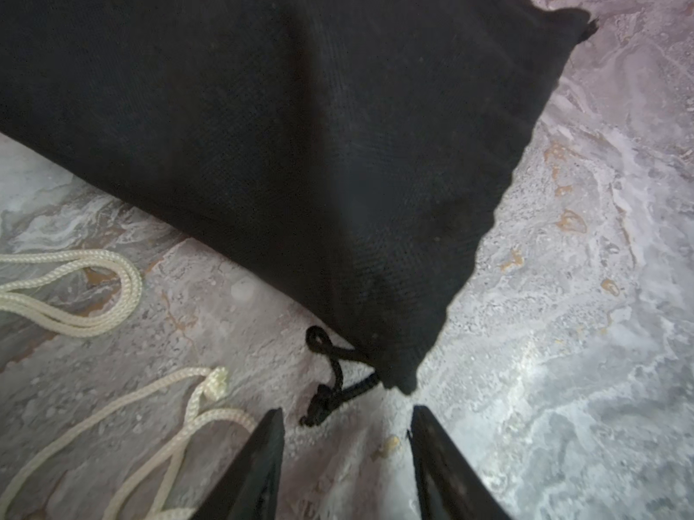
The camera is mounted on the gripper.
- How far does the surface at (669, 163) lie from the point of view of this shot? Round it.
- Approximately 17 centimeters.
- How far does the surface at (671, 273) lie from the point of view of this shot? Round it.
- Approximately 14 centimeters.
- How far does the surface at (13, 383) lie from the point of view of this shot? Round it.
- Approximately 11 centimeters.
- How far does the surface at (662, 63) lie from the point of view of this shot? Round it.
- Approximately 21 centimeters.
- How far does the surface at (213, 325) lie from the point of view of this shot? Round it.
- Approximately 12 centimeters.
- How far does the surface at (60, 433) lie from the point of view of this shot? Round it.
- Approximately 11 centimeters.
